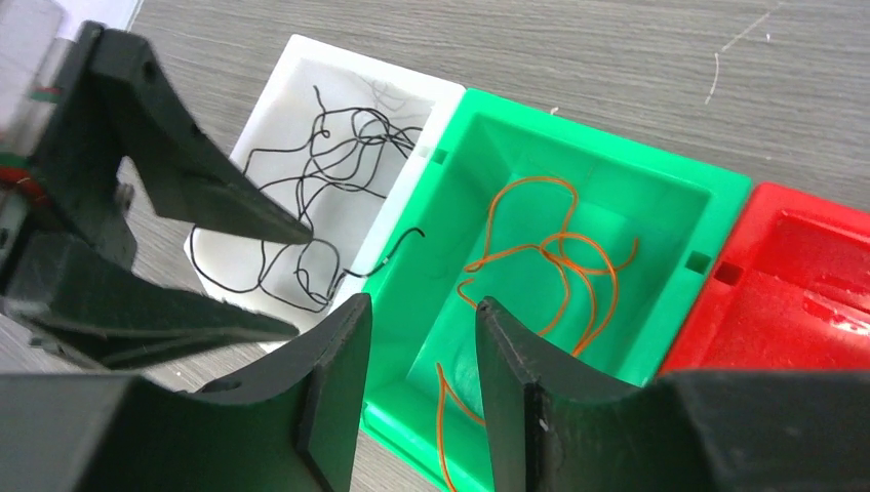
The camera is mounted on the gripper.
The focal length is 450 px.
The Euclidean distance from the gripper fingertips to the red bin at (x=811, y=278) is 17.1 cm.
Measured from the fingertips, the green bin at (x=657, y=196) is 11.4 cm away.
